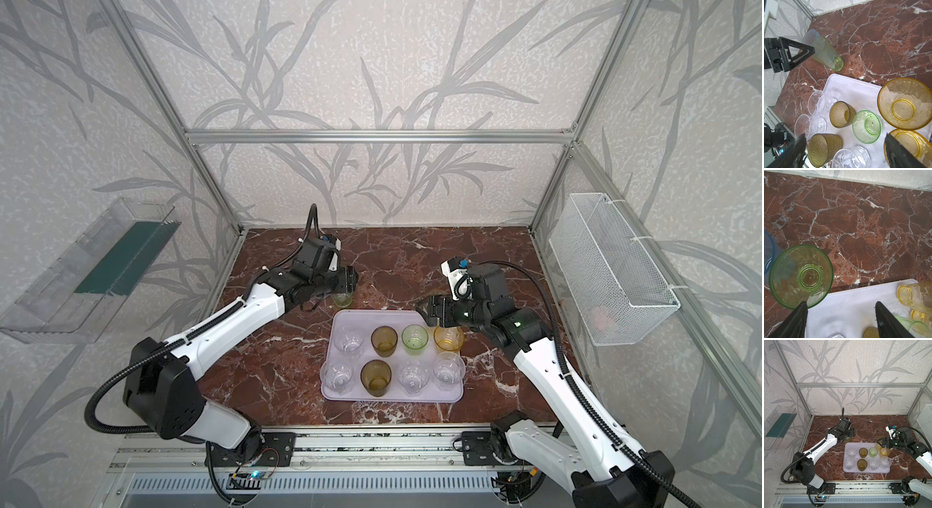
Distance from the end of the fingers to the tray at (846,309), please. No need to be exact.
19 cm
